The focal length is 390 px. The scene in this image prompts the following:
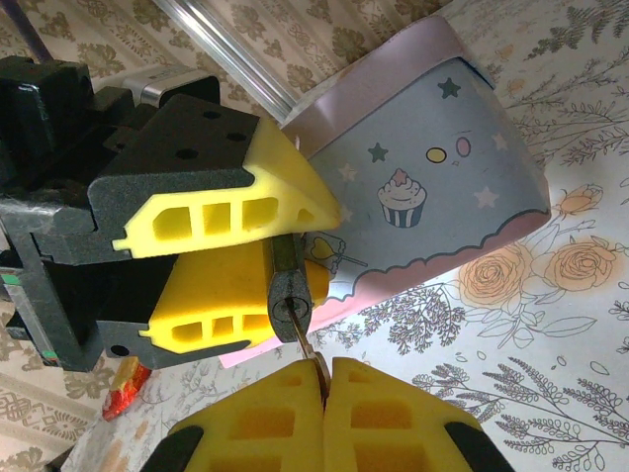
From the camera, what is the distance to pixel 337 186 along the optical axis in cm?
13.7

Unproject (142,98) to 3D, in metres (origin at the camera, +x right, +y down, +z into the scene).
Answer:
(-0.072, -0.057, 0.160)

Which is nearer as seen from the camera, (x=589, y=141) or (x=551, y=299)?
(x=551, y=299)

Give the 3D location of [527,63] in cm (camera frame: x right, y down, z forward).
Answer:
(16.4, -13.2, 29.2)

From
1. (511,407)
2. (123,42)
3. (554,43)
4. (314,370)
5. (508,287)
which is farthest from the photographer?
(123,42)

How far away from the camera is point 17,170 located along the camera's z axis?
0.322 ft

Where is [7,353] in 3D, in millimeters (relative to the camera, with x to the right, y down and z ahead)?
(-431, 165, 539)

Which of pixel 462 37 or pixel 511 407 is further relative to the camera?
pixel 462 37

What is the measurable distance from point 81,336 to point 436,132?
127 millimetres

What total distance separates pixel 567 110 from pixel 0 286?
0.949ft

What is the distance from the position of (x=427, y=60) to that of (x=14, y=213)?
0.377ft

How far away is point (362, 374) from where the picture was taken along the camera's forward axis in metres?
0.08

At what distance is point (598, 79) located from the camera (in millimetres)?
232

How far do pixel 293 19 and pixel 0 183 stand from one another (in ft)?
2.13

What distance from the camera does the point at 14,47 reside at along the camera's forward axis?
56.5 cm

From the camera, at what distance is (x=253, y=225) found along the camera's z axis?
0.11m

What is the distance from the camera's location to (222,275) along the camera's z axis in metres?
0.13

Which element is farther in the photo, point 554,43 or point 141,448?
point 141,448

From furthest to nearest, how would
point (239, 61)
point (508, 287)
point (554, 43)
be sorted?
1. point (239, 61)
2. point (554, 43)
3. point (508, 287)

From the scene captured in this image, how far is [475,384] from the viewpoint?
0.582ft

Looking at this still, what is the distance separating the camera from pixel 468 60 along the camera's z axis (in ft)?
0.39

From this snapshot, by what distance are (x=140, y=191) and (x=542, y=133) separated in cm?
24.1

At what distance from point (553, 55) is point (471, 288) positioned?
193 mm
